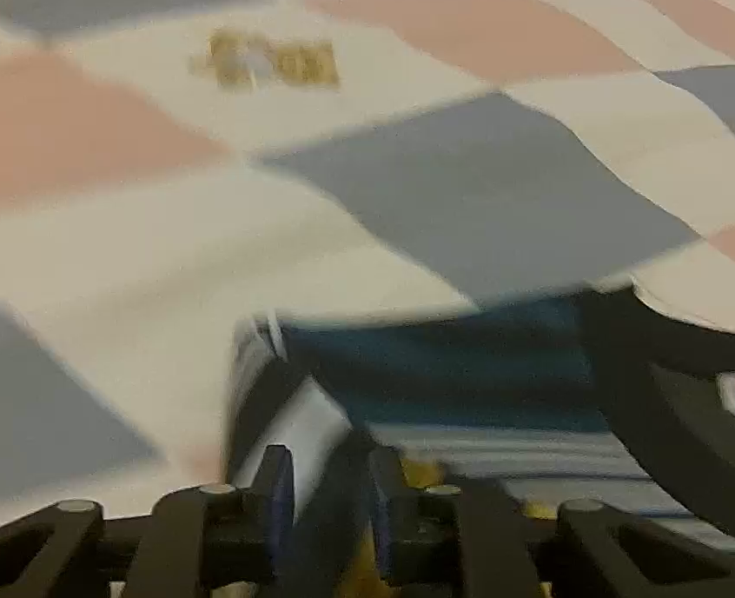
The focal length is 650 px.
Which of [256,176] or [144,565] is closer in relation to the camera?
[144,565]

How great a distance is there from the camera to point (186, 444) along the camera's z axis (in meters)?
0.196

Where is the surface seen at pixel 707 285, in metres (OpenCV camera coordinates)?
(0.165, -0.007, 0.284)

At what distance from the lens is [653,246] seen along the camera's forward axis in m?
0.290

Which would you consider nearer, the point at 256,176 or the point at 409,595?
the point at 409,595

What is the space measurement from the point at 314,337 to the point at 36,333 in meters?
0.098

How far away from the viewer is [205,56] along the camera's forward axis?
301mm

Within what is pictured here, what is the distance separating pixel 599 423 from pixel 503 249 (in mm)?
84

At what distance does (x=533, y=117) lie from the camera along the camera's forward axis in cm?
32.2

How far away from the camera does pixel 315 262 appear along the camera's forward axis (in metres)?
0.246

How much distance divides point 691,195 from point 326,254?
0.682 feet

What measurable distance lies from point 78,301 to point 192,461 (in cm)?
7.3

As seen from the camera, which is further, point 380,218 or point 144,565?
point 380,218

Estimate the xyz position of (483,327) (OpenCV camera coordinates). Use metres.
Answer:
(0.043, 0.010, 0.241)

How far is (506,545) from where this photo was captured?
0.276 feet

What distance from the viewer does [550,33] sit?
37.7 centimetres

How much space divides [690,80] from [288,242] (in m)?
0.318

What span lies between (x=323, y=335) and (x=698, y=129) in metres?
0.284

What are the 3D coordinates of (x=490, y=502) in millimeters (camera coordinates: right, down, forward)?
(20, 32, 99)

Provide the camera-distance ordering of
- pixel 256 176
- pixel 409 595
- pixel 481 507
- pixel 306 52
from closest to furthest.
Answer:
pixel 481 507
pixel 409 595
pixel 256 176
pixel 306 52

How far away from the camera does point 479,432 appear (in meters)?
0.215

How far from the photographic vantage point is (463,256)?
262mm

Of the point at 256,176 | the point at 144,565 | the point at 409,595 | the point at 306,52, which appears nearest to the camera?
the point at 144,565
